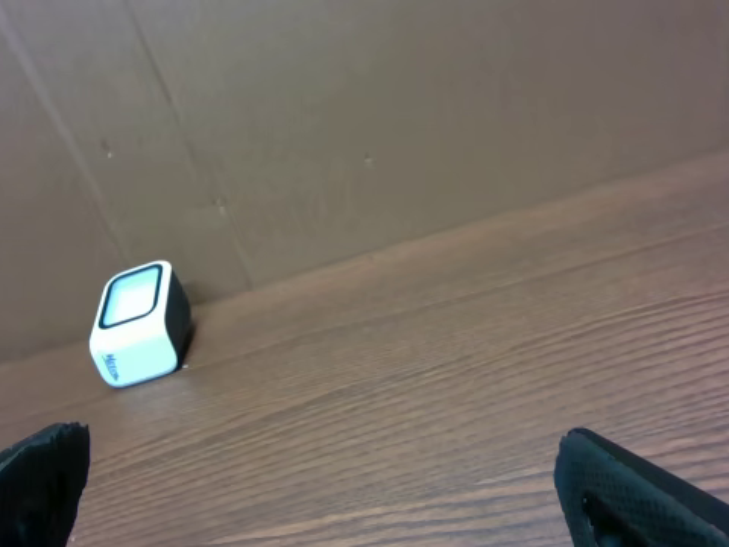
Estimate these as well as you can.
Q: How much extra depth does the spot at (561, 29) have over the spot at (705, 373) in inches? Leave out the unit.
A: 8.5
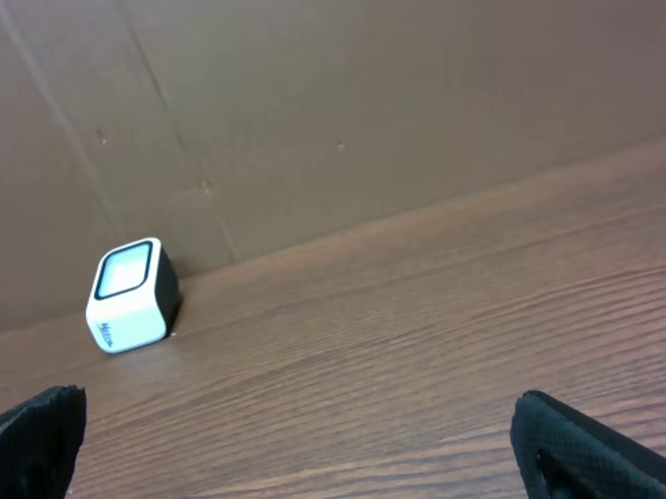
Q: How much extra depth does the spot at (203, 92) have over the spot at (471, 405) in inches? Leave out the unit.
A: 9.2
